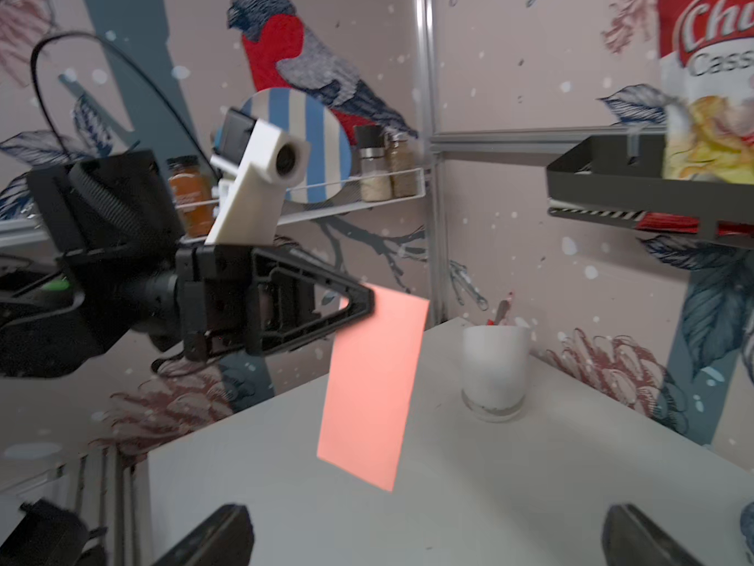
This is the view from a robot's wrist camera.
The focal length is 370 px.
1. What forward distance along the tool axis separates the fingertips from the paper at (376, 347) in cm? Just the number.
13.5
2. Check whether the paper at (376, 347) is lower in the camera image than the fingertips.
no
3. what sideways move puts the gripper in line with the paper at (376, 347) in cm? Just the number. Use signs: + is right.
-3.1
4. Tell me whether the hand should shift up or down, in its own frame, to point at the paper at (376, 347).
down
